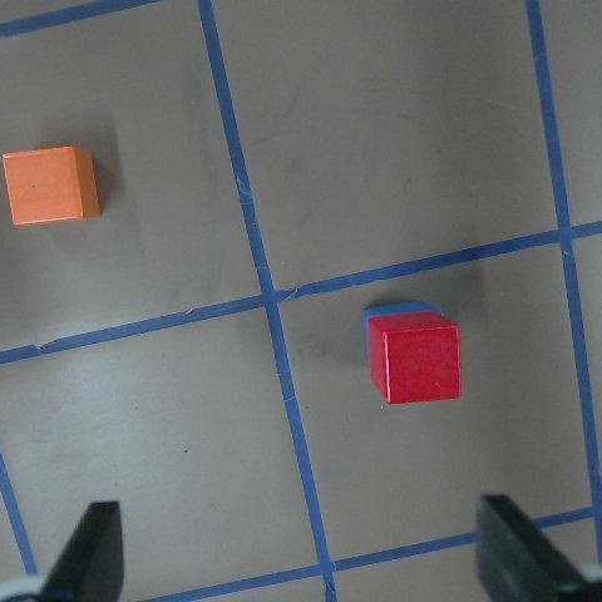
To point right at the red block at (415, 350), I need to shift 92 millimetres to the right and 2 millimetres up.
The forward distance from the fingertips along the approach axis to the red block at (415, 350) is 215 millimetres.
